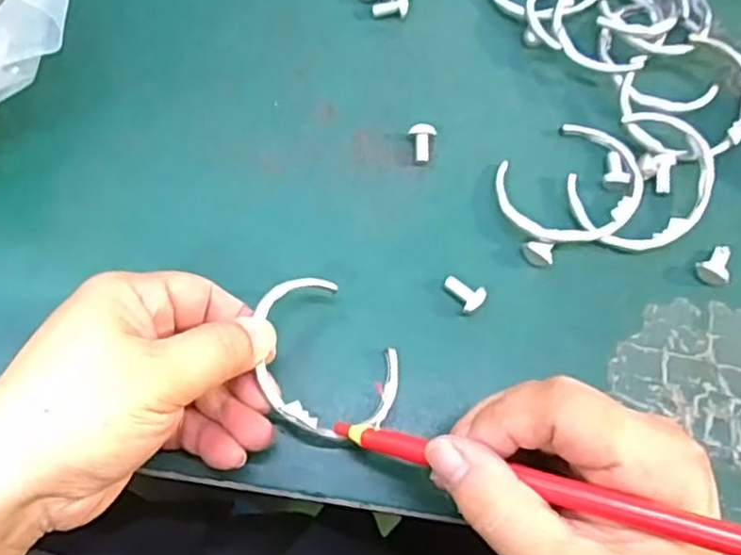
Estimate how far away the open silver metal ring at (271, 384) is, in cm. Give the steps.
Edges: (325, 279), (325, 438)
True span ≈ 6.3 cm
Span in pixels = 438 − 279 = 159 px
Focal length ≈ 690 px
Depth = focal length × true span / span in pixels = 690 × 6.3 / 159 = 27.3 cm
